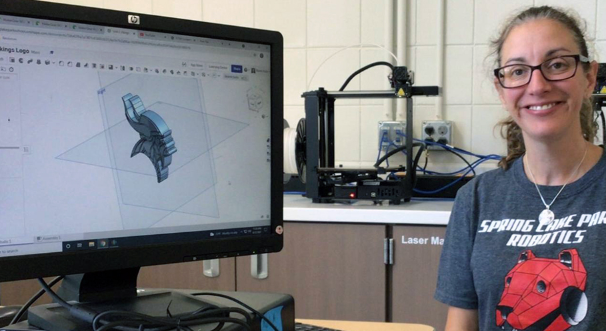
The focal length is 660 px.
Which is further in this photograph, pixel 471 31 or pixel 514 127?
pixel 471 31

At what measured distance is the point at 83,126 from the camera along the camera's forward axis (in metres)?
0.78

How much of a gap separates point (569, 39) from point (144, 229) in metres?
0.86

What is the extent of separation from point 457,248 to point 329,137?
38.1 inches

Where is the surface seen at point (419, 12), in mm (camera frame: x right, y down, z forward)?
(437, -573, 2497)

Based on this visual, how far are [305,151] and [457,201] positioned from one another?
0.88 m

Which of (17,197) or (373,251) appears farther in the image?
(373,251)

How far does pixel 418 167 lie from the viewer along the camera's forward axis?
8.24ft

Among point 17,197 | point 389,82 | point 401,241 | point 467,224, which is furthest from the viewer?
point 389,82

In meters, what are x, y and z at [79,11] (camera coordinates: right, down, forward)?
(-0.26, -0.18, 0.78)

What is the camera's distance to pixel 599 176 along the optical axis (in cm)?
120

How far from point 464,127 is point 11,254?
6.50 ft

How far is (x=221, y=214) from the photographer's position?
2.92ft

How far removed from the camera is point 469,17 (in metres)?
2.45

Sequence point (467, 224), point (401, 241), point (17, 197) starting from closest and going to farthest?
1. point (17, 197)
2. point (467, 224)
3. point (401, 241)

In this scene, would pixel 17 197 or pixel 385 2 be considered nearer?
pixel 17 197

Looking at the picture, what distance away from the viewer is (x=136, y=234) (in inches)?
32.7

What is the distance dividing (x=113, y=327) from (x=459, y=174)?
6.22 ft

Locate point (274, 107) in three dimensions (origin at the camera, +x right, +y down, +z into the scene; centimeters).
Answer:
(-4, -8, 93)

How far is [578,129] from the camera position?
125cm

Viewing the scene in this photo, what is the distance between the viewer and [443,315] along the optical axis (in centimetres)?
190

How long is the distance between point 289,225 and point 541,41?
101 centimetres

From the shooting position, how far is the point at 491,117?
8.00 feet
